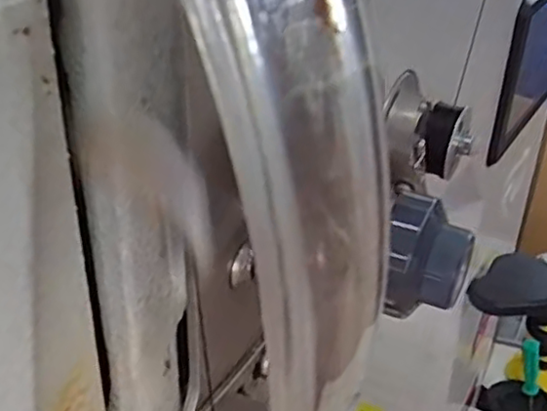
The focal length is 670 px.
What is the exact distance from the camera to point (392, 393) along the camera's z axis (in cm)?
41.6

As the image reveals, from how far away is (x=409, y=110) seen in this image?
7.31 inches

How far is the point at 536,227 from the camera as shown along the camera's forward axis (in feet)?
4.64

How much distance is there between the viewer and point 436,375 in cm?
40.2

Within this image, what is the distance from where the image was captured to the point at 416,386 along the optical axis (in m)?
0.41

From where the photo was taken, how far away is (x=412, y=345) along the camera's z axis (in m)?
0.40

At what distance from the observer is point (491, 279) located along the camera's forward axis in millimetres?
377
